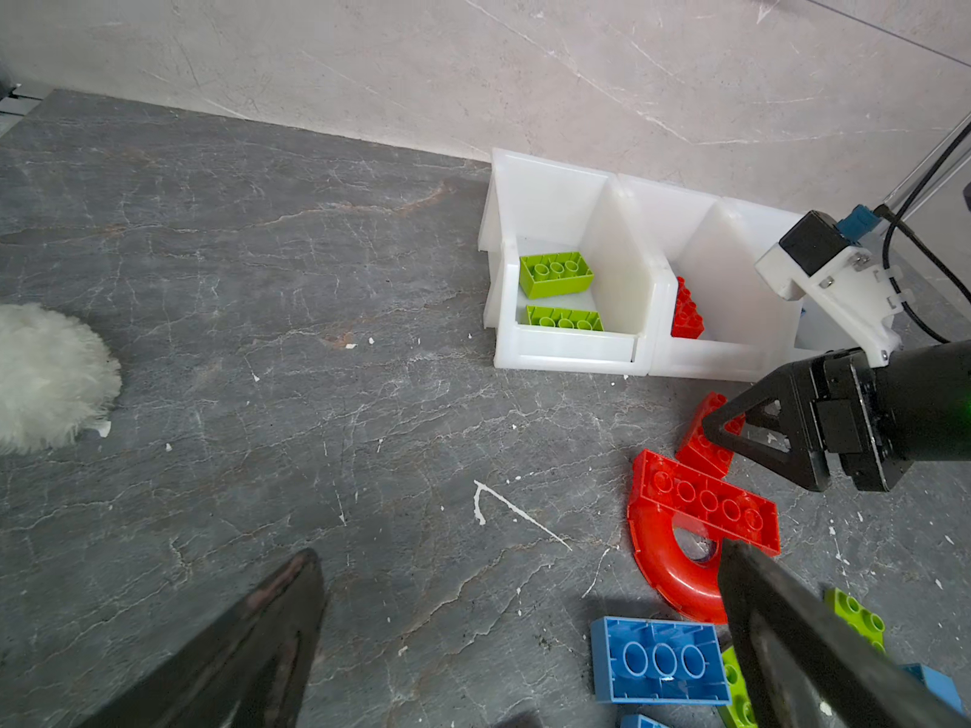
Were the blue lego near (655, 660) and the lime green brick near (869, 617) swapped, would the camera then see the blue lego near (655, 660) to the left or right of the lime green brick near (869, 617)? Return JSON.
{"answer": "right"}

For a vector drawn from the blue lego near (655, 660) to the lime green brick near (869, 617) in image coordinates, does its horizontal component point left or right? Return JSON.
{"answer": "right"}

